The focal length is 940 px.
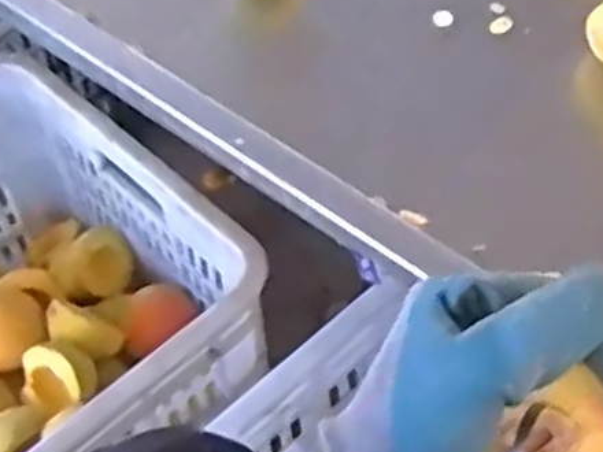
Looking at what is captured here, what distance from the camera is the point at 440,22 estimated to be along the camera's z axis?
1.976 ft

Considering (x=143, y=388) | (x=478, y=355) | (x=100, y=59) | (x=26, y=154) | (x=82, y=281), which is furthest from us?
(x=26, y=154)

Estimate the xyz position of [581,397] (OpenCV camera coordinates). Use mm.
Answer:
(97, 59, 324)

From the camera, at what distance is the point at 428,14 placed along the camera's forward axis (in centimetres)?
60.9

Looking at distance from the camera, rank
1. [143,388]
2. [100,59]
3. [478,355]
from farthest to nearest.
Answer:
[143,388] > [100,59] > [478,355]

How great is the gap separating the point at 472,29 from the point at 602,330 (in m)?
0.338

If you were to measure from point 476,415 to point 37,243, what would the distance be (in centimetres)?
73.2

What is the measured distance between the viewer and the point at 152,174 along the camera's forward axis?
72.2cm

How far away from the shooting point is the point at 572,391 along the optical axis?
12.70 inches

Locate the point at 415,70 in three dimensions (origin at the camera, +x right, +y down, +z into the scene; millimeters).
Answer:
(72, -98, 584)

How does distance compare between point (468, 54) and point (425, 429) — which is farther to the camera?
point (468, 54)

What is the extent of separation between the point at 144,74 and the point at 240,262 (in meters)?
0.173

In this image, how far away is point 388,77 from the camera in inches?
22.94

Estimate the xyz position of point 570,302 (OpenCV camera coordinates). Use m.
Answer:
(0.087, 0.025, 0.303)

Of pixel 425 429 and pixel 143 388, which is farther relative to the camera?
pixel 143 388

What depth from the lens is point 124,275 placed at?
0.840 m

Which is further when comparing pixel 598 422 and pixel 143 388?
pixel 143 388

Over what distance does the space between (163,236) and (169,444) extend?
361 millimetres

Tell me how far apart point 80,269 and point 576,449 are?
22.58 inches

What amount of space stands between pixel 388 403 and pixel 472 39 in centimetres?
34.5

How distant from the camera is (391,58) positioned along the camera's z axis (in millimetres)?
591

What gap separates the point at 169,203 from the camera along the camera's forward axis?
2.350 feet

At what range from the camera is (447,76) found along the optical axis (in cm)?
58.0
